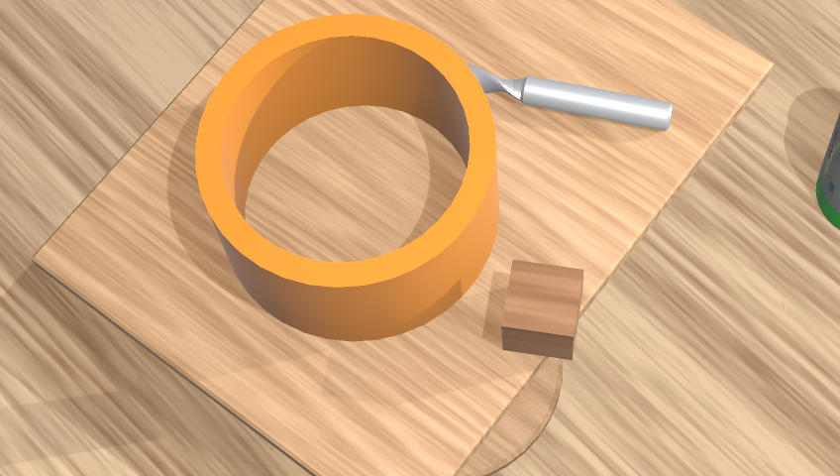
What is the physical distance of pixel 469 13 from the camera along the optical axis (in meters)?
0.62

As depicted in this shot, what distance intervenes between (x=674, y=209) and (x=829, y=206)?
6.9cm

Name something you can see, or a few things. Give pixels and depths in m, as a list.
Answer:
- cube (542, 309): 0.551 m

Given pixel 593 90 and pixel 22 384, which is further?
pixel 22 384

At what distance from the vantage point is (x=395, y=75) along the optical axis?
582 mm

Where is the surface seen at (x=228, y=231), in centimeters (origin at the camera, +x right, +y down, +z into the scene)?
(-5.7, -0.2, 54.0)

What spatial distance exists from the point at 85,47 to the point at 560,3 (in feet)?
1.08

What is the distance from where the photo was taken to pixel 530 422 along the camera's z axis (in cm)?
77.7

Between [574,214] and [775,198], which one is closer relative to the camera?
[574,214]

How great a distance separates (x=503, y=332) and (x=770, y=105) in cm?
32.6

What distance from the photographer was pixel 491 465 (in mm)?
771

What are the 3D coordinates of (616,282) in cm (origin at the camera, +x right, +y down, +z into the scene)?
(8.8, 2.0, 80.8)

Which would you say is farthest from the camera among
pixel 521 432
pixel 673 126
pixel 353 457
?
pixel 521 432

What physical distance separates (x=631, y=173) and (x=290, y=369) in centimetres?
12.8

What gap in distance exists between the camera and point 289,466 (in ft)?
2.58

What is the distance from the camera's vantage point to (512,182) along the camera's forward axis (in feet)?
1.94

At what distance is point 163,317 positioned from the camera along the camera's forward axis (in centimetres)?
58.2

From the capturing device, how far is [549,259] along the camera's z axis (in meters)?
0.58
